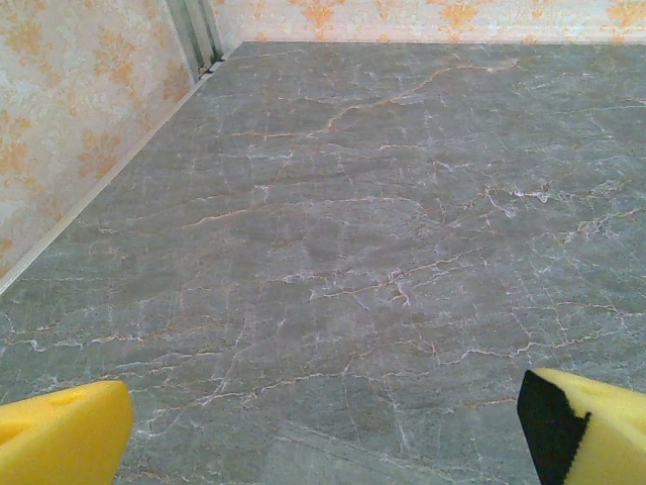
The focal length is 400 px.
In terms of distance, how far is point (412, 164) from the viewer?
27.3 centimetres

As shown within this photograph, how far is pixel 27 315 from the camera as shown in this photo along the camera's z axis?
8.76 inches

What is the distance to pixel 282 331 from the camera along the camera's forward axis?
19.7cm

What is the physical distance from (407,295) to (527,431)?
0.366 ft

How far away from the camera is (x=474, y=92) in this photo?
1.065 ft

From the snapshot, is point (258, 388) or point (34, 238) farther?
point (34, 238)

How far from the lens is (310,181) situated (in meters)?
0.27

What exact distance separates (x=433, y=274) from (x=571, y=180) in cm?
11.6

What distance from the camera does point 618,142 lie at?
0.861 ft

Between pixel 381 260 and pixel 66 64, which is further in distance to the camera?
pixel 66 64

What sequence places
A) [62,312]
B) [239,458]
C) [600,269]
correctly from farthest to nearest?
1. [62,312]
2. [600,269]
3. [239,458]

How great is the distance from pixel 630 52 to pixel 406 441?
38.4cm

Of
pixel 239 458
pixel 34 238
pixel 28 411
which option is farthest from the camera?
pixel 34 238

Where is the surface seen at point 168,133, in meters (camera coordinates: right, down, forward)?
(-0.128, -0.093, 0.337)

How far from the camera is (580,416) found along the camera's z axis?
0.07 m

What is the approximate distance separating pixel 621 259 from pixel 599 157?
87 mm

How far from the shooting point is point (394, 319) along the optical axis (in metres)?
0.20

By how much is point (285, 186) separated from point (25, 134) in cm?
21.7

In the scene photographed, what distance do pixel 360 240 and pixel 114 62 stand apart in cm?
31.8

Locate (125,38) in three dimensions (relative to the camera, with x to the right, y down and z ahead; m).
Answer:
(-0.189, -0.201, 0.387)

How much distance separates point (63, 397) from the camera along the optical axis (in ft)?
0.28

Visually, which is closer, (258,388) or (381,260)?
(258,388)

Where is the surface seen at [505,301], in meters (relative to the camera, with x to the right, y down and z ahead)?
(0.092, 0.029, 0.194)
